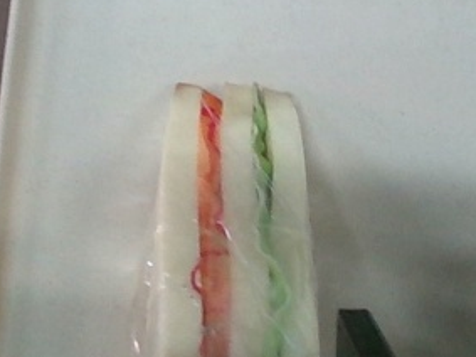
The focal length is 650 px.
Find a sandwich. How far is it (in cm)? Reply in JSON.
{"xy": [236, 293], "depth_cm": 18.7}
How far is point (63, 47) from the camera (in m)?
0.268
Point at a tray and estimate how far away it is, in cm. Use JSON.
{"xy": [454, 106], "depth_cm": 24.6}
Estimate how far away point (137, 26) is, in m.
0.263
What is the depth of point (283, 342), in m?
0.180
